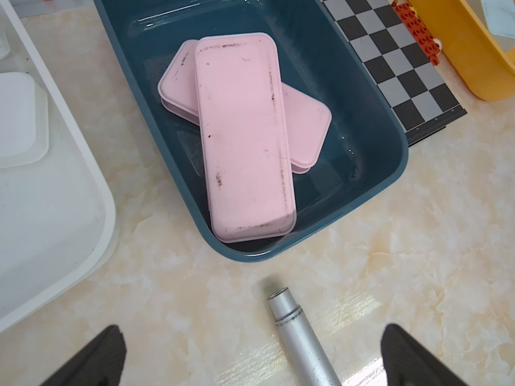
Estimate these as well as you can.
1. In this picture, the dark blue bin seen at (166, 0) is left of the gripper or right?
Confirmed: left.
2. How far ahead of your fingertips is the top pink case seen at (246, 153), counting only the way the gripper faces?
About 19.6 centimeters, forward only.
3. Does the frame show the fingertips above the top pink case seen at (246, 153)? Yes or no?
No.
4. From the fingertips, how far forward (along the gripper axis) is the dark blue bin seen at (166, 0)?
Something like 35.9 centimeters.
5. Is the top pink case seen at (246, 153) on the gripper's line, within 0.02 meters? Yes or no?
yes
